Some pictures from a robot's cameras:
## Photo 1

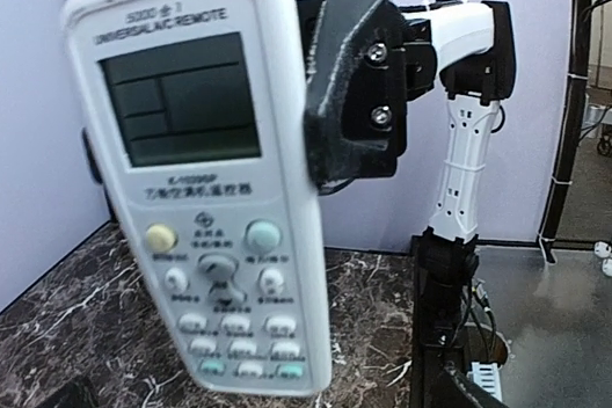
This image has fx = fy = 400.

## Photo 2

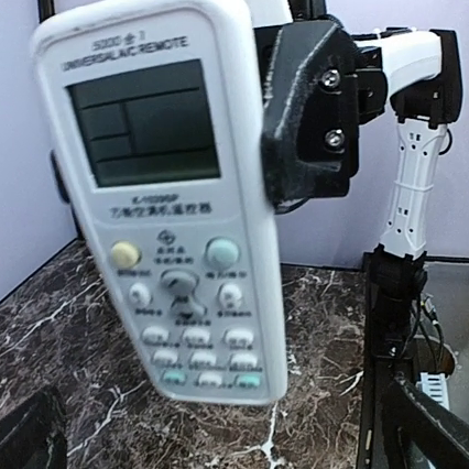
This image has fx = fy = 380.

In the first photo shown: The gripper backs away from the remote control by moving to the right.
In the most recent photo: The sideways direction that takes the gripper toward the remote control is left.
